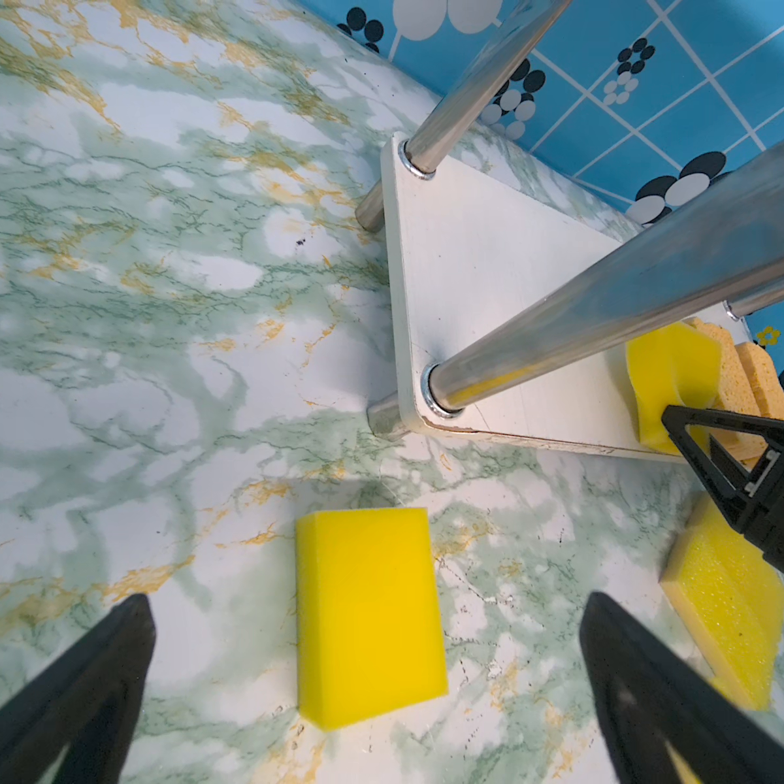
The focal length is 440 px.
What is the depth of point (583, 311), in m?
0.162
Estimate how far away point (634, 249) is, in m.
0.150
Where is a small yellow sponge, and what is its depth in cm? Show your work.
Location: (370, 619)
Edge pixels: (298, 622), (440, 615)
Apparent size = √((440 − 298)² + (622 − 615)²) = 142 px
Real size ≈ 7.5 cm
Distance from the camera = focal length × real size ÷ apparent size = 440 × 7.5 ÷ 142 = 23.2 cm
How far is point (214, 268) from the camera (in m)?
0.271
